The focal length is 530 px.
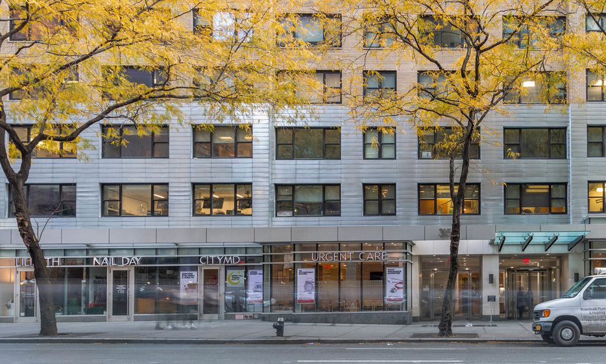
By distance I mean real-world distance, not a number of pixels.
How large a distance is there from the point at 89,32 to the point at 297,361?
10486mm

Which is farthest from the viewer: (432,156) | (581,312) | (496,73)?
(432,156)

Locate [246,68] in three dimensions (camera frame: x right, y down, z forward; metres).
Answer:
(-1.66, -3.30, 15.45)

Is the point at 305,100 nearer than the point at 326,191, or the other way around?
the point at 305,100

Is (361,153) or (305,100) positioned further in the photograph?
(361,153)

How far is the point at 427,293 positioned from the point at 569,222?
685cm

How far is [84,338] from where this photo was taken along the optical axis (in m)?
16.4

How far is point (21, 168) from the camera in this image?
16594 millimetres

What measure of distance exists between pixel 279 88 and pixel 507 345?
9813 mm

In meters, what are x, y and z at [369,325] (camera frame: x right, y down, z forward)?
(2.59, 5.61, 20.67)

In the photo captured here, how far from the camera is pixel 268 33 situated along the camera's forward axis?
50.2ft

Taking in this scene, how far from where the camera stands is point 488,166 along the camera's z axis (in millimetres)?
23328

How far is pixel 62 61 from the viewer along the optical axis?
1496 cm

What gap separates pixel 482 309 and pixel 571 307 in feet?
30.8

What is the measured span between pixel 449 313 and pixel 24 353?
1203 centimetres

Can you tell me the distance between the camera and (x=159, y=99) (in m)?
16.6

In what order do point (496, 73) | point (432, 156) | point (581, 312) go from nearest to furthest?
point (581, 312)
point (496, 73)
point (432, 156)

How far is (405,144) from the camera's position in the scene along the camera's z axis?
23.5 metres

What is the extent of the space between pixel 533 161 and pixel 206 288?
1550 centimetres

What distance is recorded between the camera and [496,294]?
23.0m

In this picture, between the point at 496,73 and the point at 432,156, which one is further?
the point at 432,156

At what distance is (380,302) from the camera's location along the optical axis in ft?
72.5

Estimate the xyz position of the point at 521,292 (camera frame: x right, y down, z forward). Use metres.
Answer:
(9.70, 4.89, 23.55)
